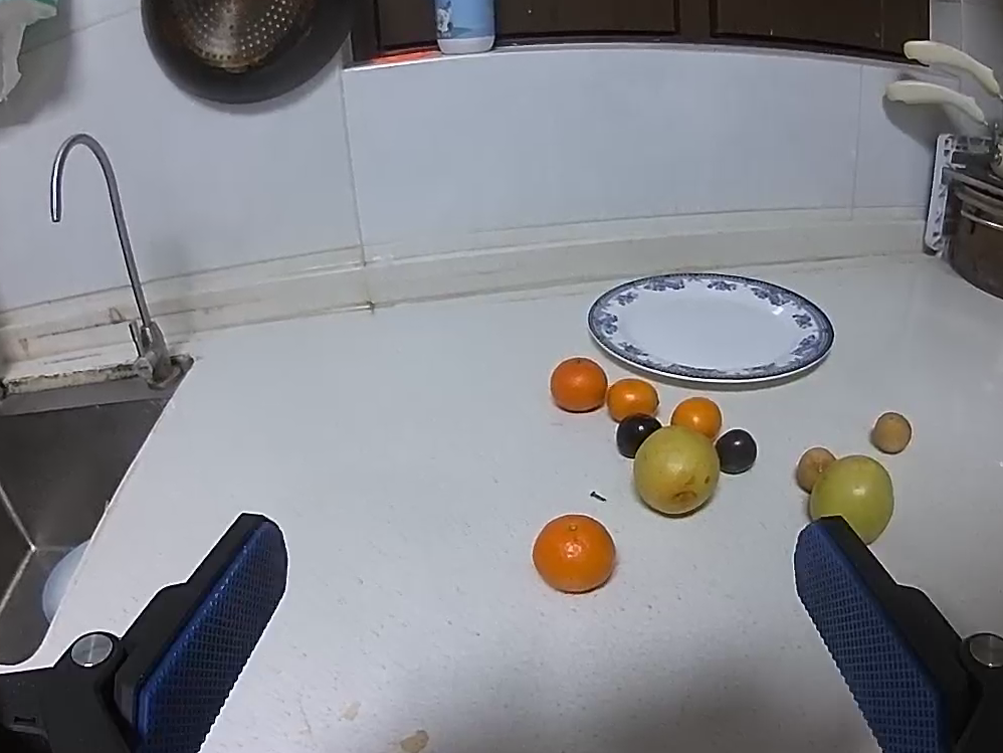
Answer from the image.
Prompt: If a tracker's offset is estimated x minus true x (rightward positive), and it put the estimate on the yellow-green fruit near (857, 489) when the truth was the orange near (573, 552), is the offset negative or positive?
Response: positive

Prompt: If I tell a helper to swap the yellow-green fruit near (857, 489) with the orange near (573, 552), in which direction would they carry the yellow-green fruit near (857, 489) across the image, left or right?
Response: left

